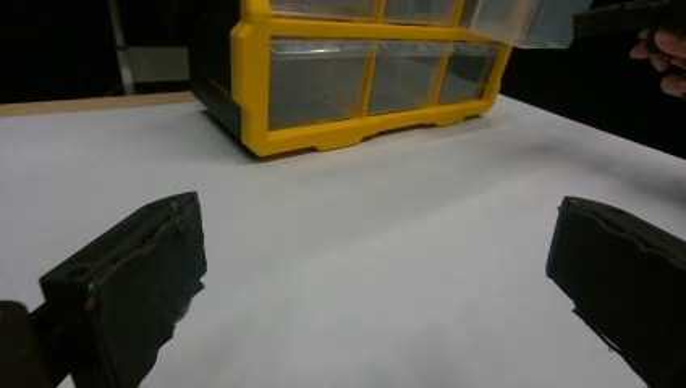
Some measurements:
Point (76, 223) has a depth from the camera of 22 centimeters.
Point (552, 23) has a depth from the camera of 36 centimeters.
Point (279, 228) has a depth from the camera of 25 centimeters.
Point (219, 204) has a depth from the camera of 26 centimeters.
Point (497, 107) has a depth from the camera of 59 centimeters.
